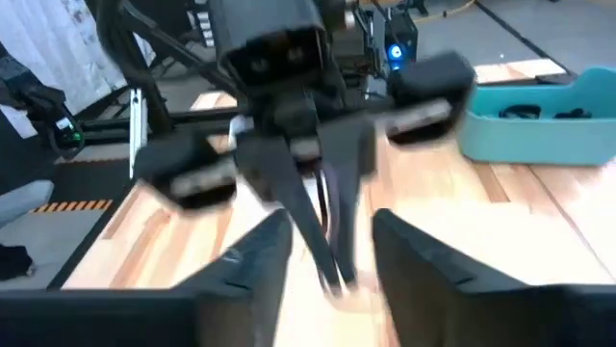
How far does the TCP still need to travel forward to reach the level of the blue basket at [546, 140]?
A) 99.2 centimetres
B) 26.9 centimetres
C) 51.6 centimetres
B) 26.9 centimetres
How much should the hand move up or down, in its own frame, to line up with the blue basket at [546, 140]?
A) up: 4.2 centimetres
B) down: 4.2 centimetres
B) down: 4.2 centimetres
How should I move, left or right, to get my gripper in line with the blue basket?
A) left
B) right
B) right
